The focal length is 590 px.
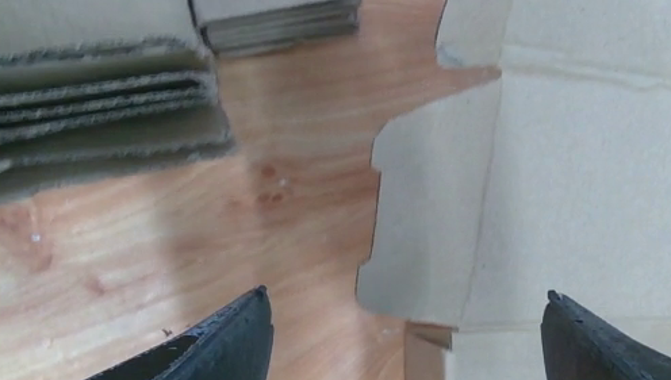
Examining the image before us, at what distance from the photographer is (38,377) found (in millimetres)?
225

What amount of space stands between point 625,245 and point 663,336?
10.5cm

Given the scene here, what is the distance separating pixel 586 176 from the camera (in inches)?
7.69

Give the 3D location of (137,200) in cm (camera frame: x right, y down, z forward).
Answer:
(-7.5, 0.5, 23.6)

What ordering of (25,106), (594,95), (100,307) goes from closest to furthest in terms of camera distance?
1. (25,106)
2. (594,95)
3. (100,307)

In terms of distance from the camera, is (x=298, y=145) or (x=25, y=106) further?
(x=298, y=145)

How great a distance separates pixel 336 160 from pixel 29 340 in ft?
0.439

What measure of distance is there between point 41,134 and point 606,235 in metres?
0.184

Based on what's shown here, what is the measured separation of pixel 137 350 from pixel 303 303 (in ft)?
0.215

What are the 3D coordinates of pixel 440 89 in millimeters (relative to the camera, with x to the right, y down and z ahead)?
(47, -45, 262)

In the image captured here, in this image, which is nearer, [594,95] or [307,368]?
[594,95]

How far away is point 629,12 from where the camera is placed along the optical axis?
179mm

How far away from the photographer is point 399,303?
18.3cm

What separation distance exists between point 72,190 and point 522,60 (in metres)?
0.169

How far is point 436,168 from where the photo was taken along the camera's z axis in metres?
0.177

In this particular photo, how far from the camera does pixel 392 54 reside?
259mm

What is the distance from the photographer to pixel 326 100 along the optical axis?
0.828 feet

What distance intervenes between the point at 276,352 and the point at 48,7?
0.146 metres

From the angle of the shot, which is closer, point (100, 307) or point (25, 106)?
point (25, 106)

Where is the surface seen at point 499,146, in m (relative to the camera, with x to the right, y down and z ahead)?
(0.053, -0.014, 0.185)

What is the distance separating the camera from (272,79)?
24.9cm

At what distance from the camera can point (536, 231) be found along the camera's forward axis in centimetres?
19.7

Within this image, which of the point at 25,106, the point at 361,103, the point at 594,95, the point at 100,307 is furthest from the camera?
the point at 361,103
